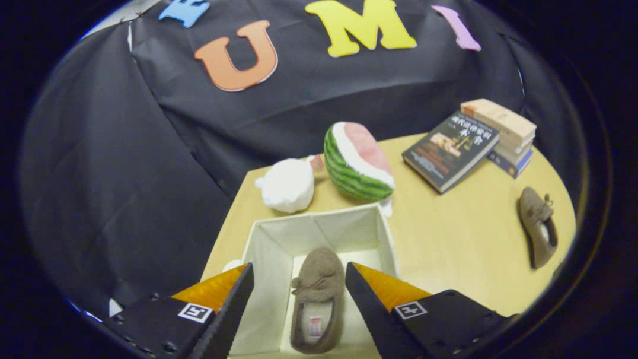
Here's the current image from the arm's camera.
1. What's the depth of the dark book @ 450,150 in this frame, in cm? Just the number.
40.8
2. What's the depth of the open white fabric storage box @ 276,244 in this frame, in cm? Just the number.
32.3
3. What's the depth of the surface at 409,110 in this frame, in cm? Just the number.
64.5
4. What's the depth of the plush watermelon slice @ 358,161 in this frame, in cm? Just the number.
40.3
